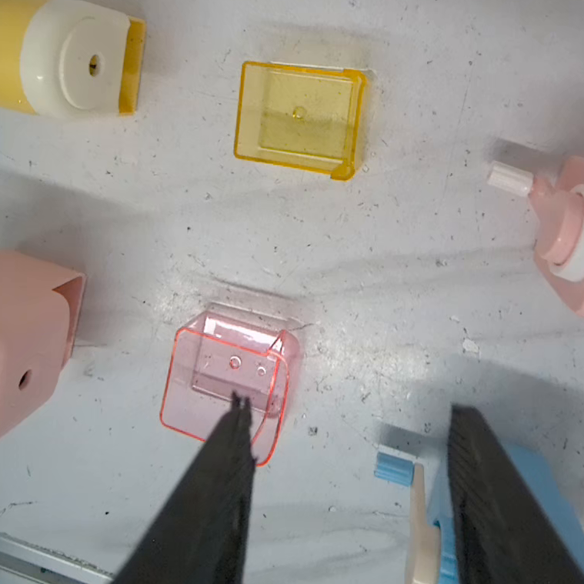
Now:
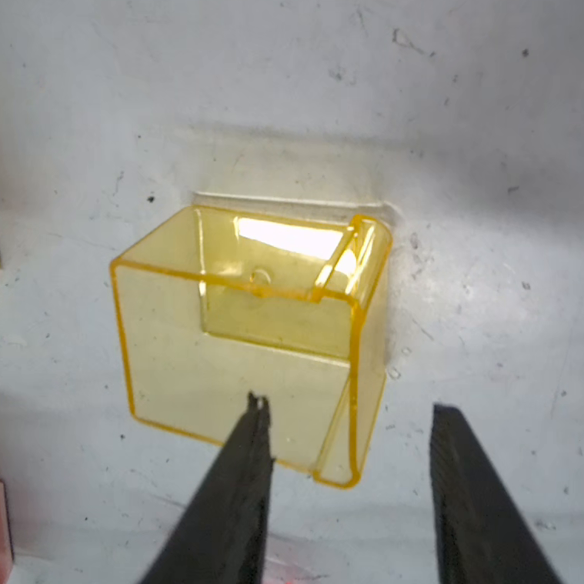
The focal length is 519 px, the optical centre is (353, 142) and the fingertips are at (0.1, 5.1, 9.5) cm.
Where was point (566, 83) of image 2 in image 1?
[453, 13]
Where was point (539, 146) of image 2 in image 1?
[441, 41]
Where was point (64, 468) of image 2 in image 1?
[137, 259]
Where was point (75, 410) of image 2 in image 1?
[160, 210]
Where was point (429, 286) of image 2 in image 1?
[387, 114]
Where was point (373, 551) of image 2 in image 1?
[342, 298]
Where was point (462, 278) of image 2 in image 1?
[404, 109]
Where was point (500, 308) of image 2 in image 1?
[421, 125]
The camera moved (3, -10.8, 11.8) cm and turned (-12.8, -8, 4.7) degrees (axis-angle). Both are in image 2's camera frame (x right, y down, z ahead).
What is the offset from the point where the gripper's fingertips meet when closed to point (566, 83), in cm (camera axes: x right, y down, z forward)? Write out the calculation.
Same point in image 1: (453, 13)
Lens distortion: small, but non-square pixels can throw off triangulation
Depth by eye ~ 11.0 cm
Right of the camera = (x - centre x) * depth / focal length = (566 - 353) * 11.0 / 519 = 4.5 cm
Down from the camera = (y - centre y) * depth / focal length = (83 - 142) * 11.0 / 519 = -1.3 cm
From the fingertips = (right, down, depth) - fingertips = (4.5, -1.3, 11.0) - (0.1, 5.1, 9.5) = (4.4, -6.4, 1.5) cm
Is that point where the fingertips would close? no
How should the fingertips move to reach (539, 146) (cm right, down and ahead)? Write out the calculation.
Same point in image 1: (441, 41)
Lens distortion: small
Corrected for the turn = (441, 41) rotated by (12.8, 8, -4.7) degrees = (513, -104)
Parallax in y = -104 - 146 = -250 px
Pixels from centre = -104 - 142 = -246 px
Depth = (focal length * move down - pixels from centre * move ahead) / parallax = (519 * (-10.8) - (-246) * 11.8) / (-250) = (-5605.2 - (-2902.8)) / (-250) = -2702.4 / (-250) = 10.8 cm
Right of the camera = (x - centre x) * depth / focal length = (539 - 353) * 10.8 / 519 = 3.9 cm
Down from the camera = (y - centre y) * depth / focal length = (146 - 142) * 10.8 / 519 = 0.1 cm
From the fingertips = (right, down, depth) - fingertips = (3.9, 0.1, 10.8) - (0.1, 5.1, 9.5) = (3.8, -5.0, 1.3) cm
Is that point where the fingertips would close? no
